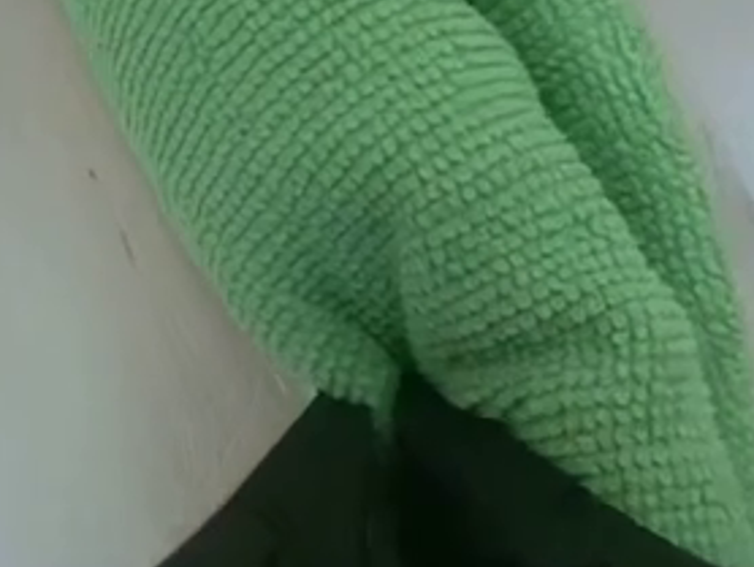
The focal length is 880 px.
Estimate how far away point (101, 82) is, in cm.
11.5
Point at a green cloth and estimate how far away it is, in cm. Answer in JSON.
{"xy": [356, 20], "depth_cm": 9.6}
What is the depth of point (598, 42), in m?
0.101
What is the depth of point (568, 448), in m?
0.087
